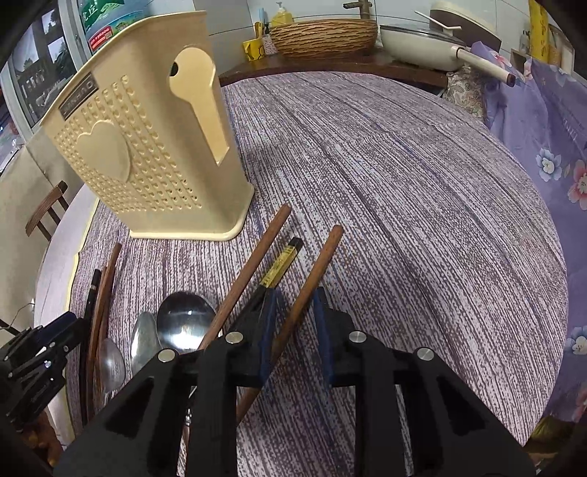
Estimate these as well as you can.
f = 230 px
Question: Say which is nearer to the lens: the spot at (176, 109) or the spot at (387, 407).
Answer: the spot at (387, 407)

Question: What's the camera's distance to the spot at (458, 350) in cm?
Answer: approximately 9.2 cm

Question: What's the camera-distance offset of the spot at (157, 176) beyond the spot at (165, 112) in cm?
Answer: approximately 3.6 cm

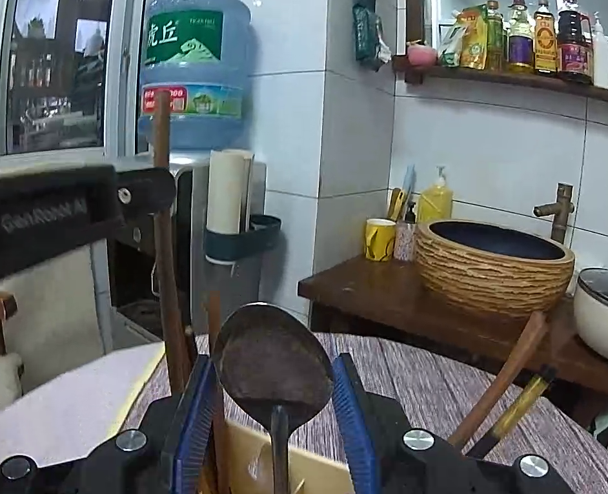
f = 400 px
Question: What's the camera's distance to the spot at (188, 232) in cm?
Answer: approximately 80.8 cm

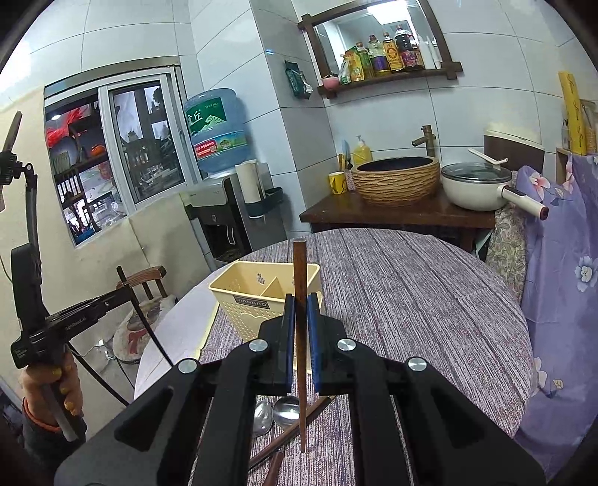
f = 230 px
Question: What's the camera's distance to the spot at (296, 134) in cm?
Answer: approximately 96.3 cm

